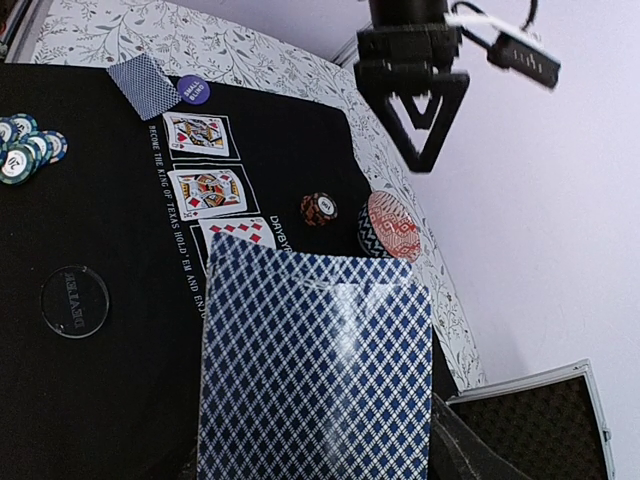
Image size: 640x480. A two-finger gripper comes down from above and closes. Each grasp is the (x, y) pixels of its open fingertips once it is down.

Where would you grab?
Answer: [[297, 193], [327, 232]]

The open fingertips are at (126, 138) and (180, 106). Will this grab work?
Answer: No

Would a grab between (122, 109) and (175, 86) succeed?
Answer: Yes

